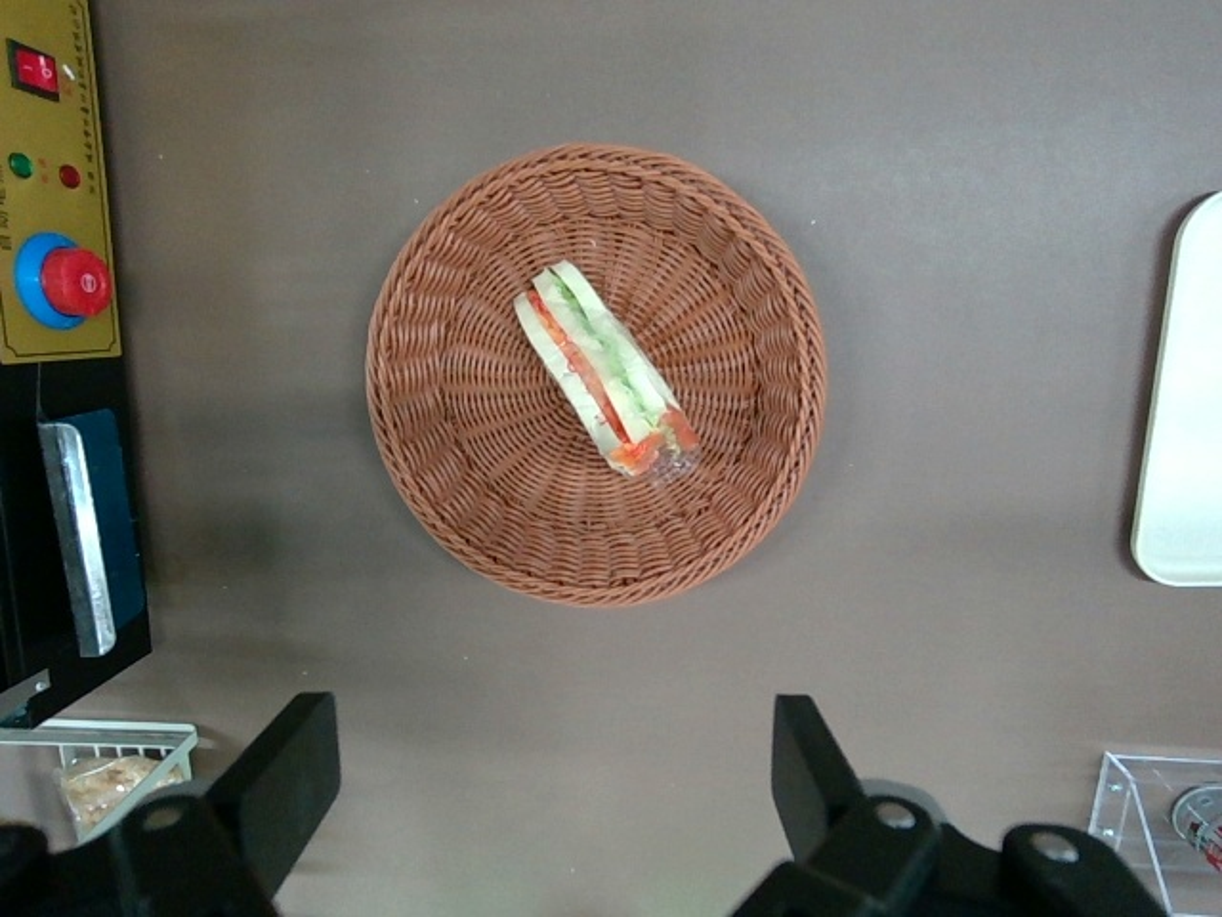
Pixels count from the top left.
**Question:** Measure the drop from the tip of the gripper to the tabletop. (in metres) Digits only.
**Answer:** 0.378

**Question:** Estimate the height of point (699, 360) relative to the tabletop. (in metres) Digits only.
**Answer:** 0.016

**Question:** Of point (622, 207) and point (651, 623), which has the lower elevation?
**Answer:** point (651, 623)

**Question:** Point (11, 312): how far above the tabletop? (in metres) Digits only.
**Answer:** 0.111

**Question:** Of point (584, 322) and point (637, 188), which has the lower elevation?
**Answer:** point (637, 188)

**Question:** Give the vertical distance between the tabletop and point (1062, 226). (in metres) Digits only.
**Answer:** 0.000

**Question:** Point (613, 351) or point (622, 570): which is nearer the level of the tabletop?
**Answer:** point (622, 570)

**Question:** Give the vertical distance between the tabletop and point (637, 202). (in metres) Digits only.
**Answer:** 0.030

